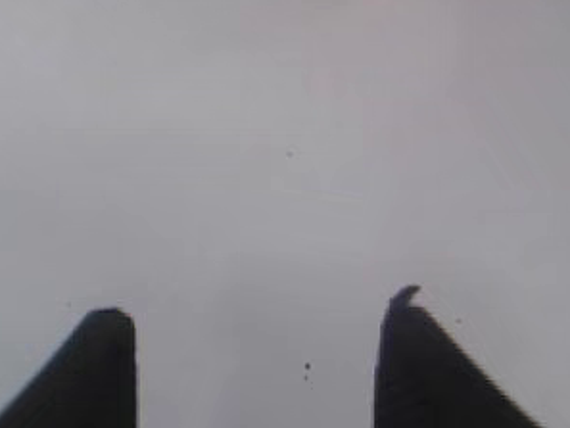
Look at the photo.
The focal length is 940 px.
<question>What's the 3D distance the surface at column 321, row 398 to the surface at column 356, row 273?
A. 40 millimeters
B. 26 millimeters
C. 62 millimeters
D. 96 millimeters</question>
<answer>A. 40 millimeters</answer>
<question>What's the distance from my viewpoint to the surface at column 31, row 215?
A. 664 millimeters
B. 436 millimeters
C. 1012 millimeters
D. 286 millimeters</question>
<answer>D. 286 millimeters</answer>
<question>Depth reading at the surface at column 553, row 121?
A. 89 millimeters
B. 135 millimeters
C. 311 millimeters
D. 205 millimeters</question>
<answer>C. 311 millimeters</answer>
<question>Give the depth of the surface at column 498, row 133 relative to the camera.
A. 171 millimeters
B. 308 millimeters
C. 557 millimeters
D. 94 millimeters</question>
<answer>B. 308 millimeters</answer>
